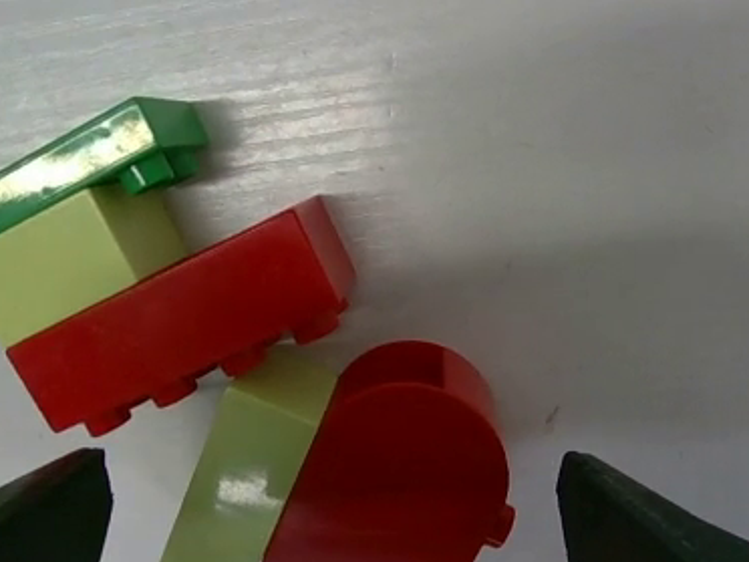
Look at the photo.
> Pick the one farther from the gripper's fingertips: the green lego at (139, 146) or the red lego at (278, 278)?
The green lego
> Relative to the photo, should the green lego at (139, 146) be pushed down or up so it arrives at the pale yellow-green lego at (105, 238)?
Down
> In image coordinates, is the end effector's position right of the pale yellow-green lego at (105, 238)? (yes/no)
Yes
